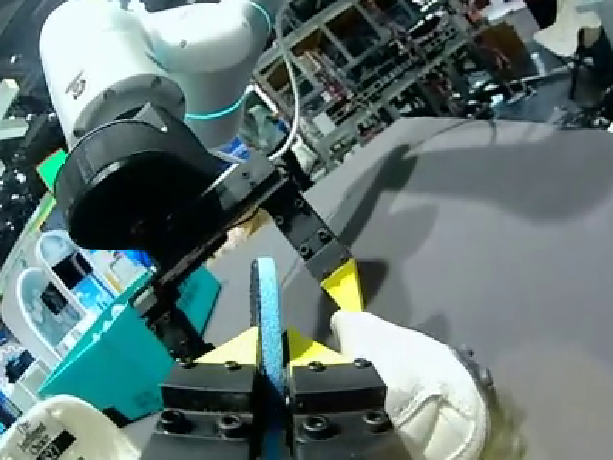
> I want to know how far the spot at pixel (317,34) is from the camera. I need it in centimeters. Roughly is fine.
201 cm.
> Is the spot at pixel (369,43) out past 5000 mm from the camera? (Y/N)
N.
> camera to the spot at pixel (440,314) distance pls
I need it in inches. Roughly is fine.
9 in.
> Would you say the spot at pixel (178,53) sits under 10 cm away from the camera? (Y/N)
N.
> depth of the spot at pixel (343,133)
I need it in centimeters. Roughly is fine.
223 cm.
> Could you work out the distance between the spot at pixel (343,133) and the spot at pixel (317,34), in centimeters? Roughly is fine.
75 cm.
